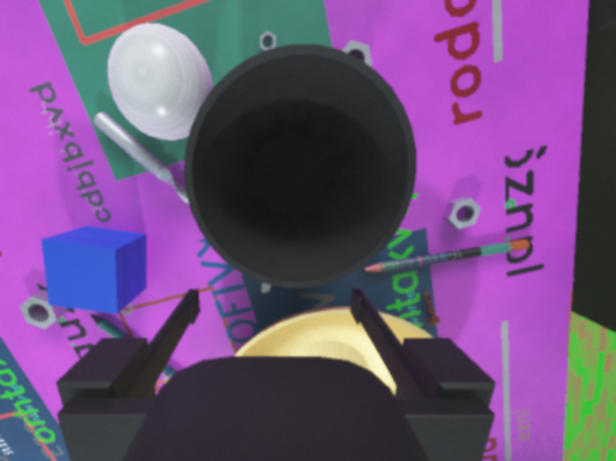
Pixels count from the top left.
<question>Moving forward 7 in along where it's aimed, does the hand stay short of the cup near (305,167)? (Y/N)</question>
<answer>N</answer>
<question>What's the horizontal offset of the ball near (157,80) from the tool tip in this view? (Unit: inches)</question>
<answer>From here, 2.3 in to the left.</answer>
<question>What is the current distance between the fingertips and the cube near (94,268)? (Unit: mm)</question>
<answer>125 mm from the fingertips.</answer>
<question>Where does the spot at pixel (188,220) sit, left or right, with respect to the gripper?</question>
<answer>Hmm, left.</answer>
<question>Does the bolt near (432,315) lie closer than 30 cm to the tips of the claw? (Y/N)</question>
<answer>Y</answer>
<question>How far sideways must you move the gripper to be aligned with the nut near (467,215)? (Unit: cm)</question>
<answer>That's 14.2 cm to the right.</answer>
